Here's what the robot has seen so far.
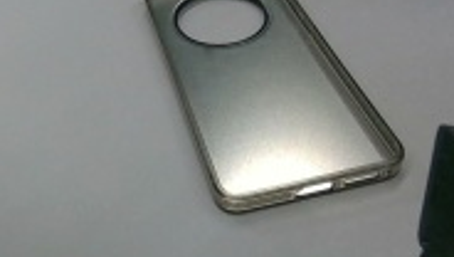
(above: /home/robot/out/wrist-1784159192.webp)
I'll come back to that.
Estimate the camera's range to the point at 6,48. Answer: Approx. 0.302 meters.
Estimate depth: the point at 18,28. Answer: Approx. 0.315 meters.
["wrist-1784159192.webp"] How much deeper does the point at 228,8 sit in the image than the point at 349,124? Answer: Approx. 0.066 meters.
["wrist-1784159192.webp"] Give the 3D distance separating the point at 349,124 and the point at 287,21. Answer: Approx. 0.084 meters.
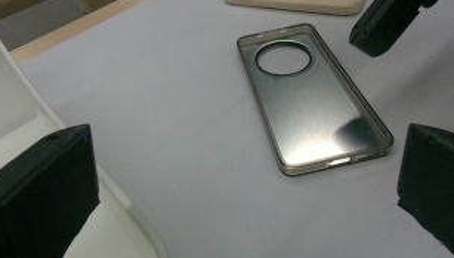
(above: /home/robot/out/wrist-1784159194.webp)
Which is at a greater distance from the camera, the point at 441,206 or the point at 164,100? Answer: The point at 164,100.
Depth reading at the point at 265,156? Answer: Approx. 0.234 meters.
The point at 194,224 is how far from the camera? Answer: Approx. 0.203 meters.
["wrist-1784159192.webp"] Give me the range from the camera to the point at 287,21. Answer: Approx. 0.315 meters.
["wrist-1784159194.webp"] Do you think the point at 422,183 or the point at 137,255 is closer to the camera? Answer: The point at 422,183.
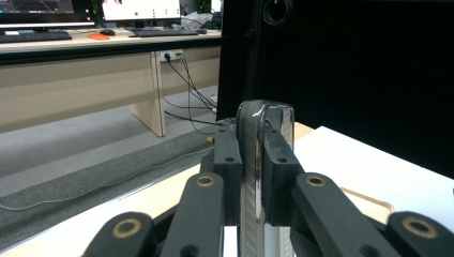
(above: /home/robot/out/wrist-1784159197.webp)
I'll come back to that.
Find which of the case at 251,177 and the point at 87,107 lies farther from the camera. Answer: The point at 87,107.
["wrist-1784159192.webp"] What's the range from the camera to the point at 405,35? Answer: Approx. 0.305 meters.
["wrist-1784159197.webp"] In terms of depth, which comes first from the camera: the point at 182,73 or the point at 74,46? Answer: The point at 74,46.
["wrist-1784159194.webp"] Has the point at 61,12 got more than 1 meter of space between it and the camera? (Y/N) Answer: Y.
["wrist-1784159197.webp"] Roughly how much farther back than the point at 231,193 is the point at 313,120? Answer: Approx. 1.191 meters.
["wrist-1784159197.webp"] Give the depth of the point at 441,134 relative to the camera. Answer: Approx. 0.858 meters.
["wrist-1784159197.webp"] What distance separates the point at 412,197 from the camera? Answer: Approx. 0.442 meters.
